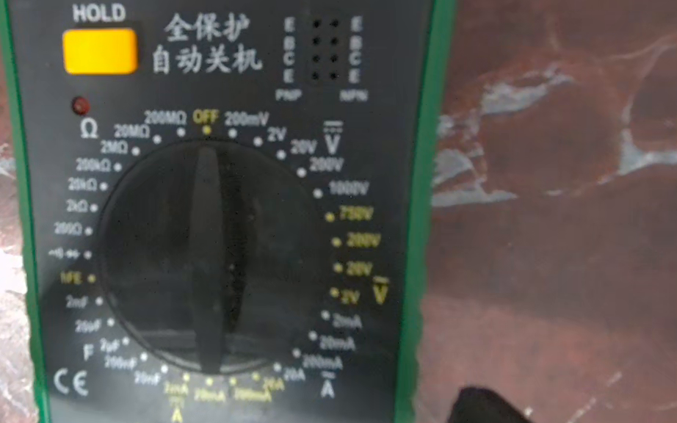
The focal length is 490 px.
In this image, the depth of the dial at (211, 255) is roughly 9.1 centimetres.
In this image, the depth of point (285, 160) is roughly 9.0 centimetres.
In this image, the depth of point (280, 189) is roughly 9.1 centimetres.
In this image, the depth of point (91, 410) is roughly 10.0 centimetres.
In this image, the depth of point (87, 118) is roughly 8.1 centimetres.
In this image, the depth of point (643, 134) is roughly 12.4 centimetres.
